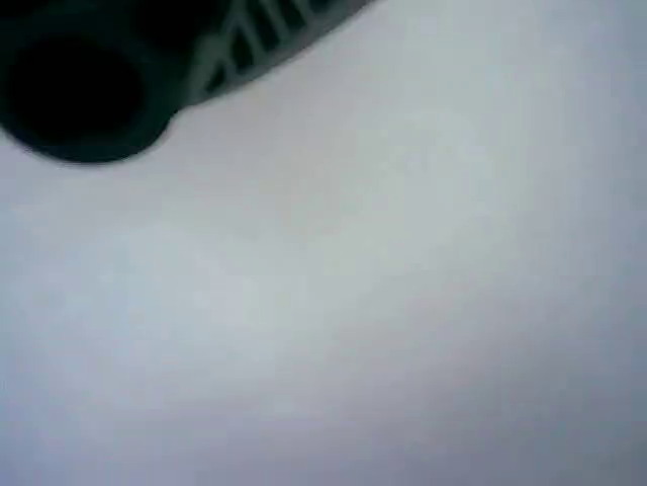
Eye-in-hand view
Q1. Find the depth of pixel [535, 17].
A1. 3.8 in.

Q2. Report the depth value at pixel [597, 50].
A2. 3.9 in.

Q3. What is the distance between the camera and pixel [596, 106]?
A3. 4.3 in.

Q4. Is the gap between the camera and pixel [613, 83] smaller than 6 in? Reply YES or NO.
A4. YES.

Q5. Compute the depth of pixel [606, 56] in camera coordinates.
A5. 4.0 in.

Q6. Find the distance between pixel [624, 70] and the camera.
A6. 4.0 in.

